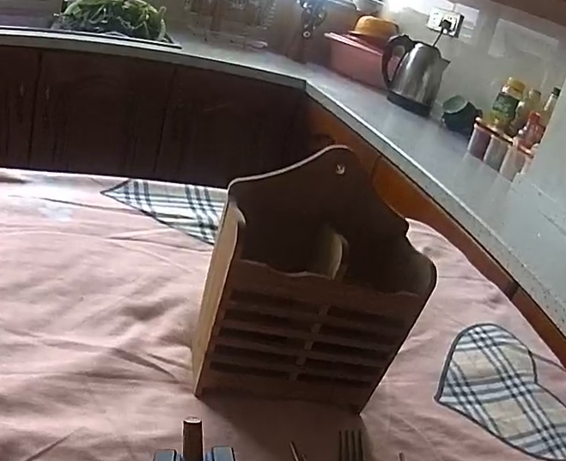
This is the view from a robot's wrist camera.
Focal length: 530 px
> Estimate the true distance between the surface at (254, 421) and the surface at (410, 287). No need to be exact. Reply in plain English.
About 149 mm.
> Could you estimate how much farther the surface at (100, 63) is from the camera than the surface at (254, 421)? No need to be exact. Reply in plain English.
My estimate is 903 mm.
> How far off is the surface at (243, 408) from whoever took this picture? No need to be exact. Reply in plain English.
That's 374 mm.
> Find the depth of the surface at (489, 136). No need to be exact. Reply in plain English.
I'd estimate 1280 mm.
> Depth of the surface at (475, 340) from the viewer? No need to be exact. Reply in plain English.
About 571 mm from the camera.
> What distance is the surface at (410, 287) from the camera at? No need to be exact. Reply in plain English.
It's roughly 380 mm from the lens.
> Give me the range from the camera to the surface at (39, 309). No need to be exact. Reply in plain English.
The surface at (39, 309) sits about 392 mm away.
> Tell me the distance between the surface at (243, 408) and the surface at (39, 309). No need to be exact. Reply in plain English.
Best guess: 182 mm.
